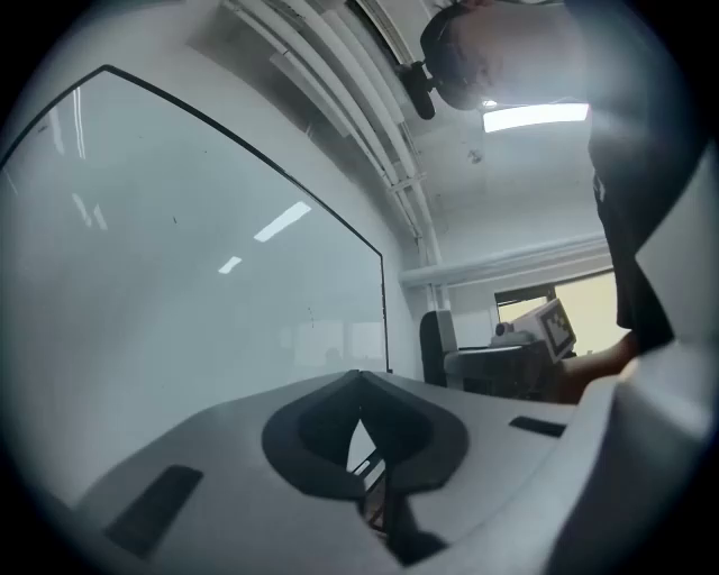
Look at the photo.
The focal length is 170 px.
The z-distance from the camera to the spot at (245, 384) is 0.24 m.
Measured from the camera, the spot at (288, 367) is 0.33 m away.
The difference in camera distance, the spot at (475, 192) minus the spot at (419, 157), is 0.41 m.
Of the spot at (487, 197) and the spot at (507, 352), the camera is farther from the spot at (487, 197).
